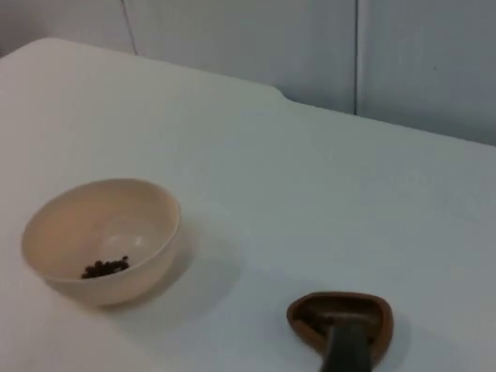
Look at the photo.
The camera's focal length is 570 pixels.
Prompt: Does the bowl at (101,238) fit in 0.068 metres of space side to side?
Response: No

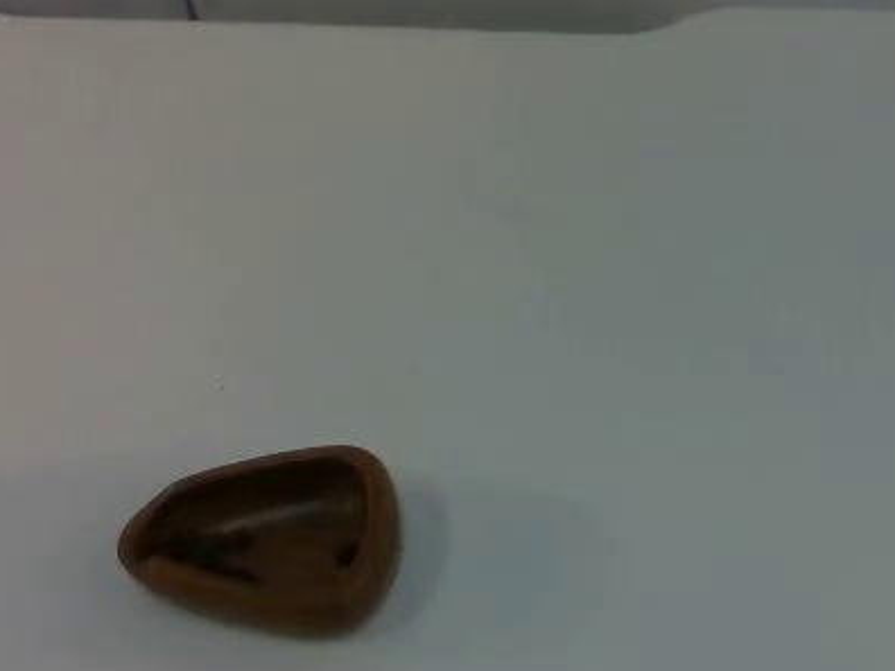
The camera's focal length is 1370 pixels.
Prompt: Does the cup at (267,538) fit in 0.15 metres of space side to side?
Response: Yes

